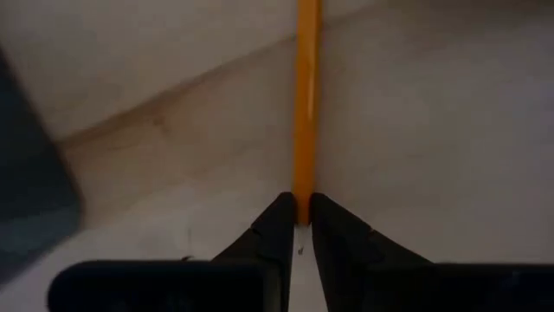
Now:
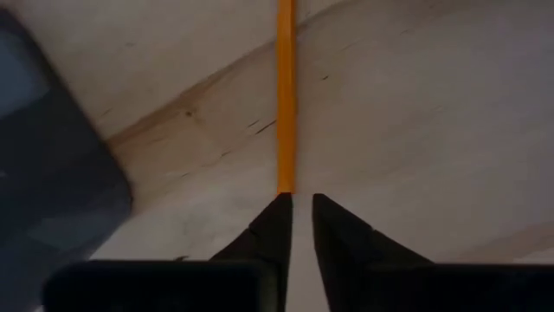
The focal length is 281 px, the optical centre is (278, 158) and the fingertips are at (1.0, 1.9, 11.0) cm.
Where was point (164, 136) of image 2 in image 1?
[124, 144]
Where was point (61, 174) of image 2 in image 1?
out of view
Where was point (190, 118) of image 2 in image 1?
[156, 127]
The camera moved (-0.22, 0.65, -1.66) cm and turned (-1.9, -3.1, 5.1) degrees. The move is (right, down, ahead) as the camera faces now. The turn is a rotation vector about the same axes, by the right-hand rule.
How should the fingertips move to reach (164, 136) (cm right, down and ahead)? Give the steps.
Match in image 1: (124, 144)
Lens distortion: small
Without the rotation = (124, 144) rotated by (1.9, 3.1, -5.1) degrees = (142, 148)
Parallax in x = 142 - 164 = -22 px
Pixels from centre = 142 - 278 = -136 px
Depth = (focal length · move right - pixels from centre · move ahead) / parallax = (281 · (-0.22) - (-136) · (-1.66)) / (-22) = (-61.82 - 225.76) / (-22) = -287.58 / (-22) = 13.1 cm
Right of the camera = (x - centre x) · depth / focal length = (164 - 278) · 13.1 / 281 = -5.3 cm
Down from the camera = (y - centre y) · depth / focal length = (136 - 158) · 13.1 / 281 = -1.0 cm
Offset = (right, down, depth) - fingertips = (-5.3, -1.0, 13.1) - (1.0, 1.9, 11.0) = (-6.3, -2.9, 2.1) cm
Is that point where the fingertips would close? no
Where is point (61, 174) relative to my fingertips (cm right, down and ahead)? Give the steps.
Match in image 1: out of view, so can't triangulate
Depth ≈ 13.8 cm
Right of the camera = (x - centre x) · depth / focal length = (61 - 278) · 13.8 / 281 = -10.7 cm
Down from the camera = (y - centre y) · depth / focal length = (174 - 158) · 13.8 / 281 = 0.8 cm
Offset = (right, down, depth) - fingertips = (-10.7, 0.8, 13.8) - (1.0, 1.9, 11.0) = (-11.7, -1.1, 2.8) cm
Is that point where the fingertips would close? no
